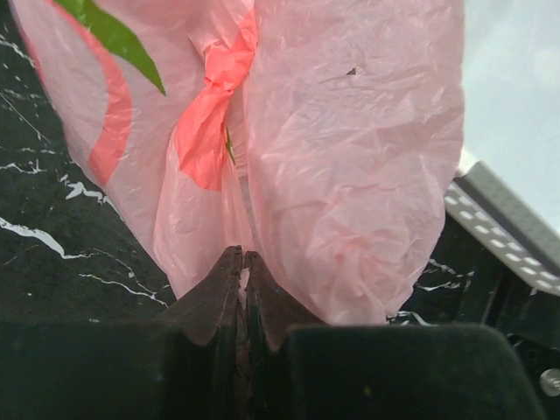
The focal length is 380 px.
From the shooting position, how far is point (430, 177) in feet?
0.452

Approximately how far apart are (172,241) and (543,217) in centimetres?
27.5

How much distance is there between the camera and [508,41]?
11.29 inches

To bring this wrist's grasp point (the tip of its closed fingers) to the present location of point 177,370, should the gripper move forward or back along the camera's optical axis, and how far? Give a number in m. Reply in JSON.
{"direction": "back", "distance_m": 0.111}

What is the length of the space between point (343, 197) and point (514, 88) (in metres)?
0.228

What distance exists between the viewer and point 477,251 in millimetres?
282

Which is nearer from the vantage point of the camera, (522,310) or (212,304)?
(212,304)

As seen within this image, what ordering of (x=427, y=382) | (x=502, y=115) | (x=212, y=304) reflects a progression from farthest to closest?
(x=502, y=115) → (x=212, y=304) → (x=427, y=382)

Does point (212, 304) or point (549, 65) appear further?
point (549, 65)

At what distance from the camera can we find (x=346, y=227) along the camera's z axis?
133mm

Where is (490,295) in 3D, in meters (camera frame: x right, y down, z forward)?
(0.152, 0.062, 0.285)

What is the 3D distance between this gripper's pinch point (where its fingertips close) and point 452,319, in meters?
0.199

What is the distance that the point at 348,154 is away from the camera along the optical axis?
138 millimetres

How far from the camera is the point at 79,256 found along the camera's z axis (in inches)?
9.07

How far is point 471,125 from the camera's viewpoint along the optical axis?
280 mm

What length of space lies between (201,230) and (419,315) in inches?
7.62

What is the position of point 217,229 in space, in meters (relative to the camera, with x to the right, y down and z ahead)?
(-0.025, 0.008, 0.147)

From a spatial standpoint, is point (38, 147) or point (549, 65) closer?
point (38, 147)

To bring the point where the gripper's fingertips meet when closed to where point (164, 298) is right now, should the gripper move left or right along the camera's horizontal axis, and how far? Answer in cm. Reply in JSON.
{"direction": "left", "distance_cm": 6.0}

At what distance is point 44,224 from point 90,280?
4.6 centimetres

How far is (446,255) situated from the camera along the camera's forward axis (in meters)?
0.278

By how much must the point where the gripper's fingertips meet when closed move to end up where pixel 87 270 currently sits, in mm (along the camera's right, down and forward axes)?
(-108, 20, 83)

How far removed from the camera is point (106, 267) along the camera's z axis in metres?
0.233

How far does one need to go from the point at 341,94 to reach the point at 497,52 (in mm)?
210

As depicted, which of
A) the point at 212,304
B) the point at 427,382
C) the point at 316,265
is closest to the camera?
the point at 427,382

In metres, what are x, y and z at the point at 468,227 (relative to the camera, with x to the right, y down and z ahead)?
(0.126, 0.012, 0.264)

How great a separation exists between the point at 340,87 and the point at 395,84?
0.019m
